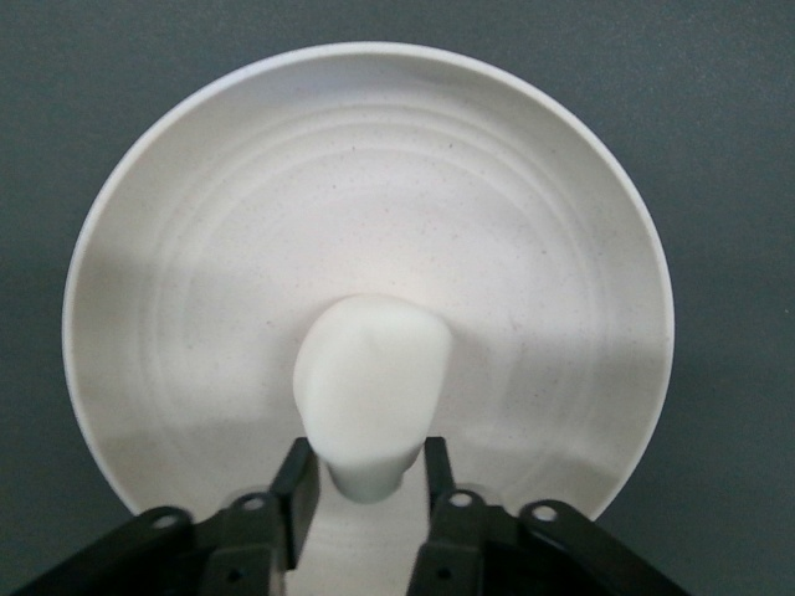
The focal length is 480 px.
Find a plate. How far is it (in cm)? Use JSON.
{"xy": [332, 173], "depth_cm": 15.8}
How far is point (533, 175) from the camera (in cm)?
15.8
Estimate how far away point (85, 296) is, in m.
0.148
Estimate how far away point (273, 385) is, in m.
0.179
